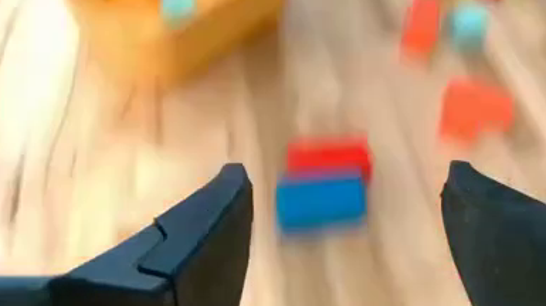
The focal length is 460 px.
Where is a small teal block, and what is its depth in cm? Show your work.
Pixel: (467, 30)
Opposite edges: (467, 4), (467, 48)
Size in pixels = 48 - 4 = 44 px
Real size ≈ 4.5 cm
Distance from the camera = focal length · real size / size in pixels = 460 · 4.5 / 44 = 47.0 cm
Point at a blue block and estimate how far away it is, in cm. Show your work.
Pixel: (319, 197)
Opposite edges: (277, 206), (364, 196)
Size in pixels = √((364 - 277)² + (206 - 196)²) = 88 px
Real size ≈ 6.2 cm
Distance from the camera = focal length · real size / size in pixels = 460 · 6.2 / 88 = 32.4 cm
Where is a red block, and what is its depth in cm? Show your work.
Pixel: (332, 153)
Opposite edges: (287, 160), (370, 160)
Size in pixels = 370 - 287 = 83 px
Real size ≈ 6.3 cm
Distance from the camera = focal length · real size / size in pixels = 460 · 6.3 / 83 = 34.9 cm
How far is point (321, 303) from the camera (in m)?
0.302
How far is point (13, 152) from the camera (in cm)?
33.8
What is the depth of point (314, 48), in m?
0.450
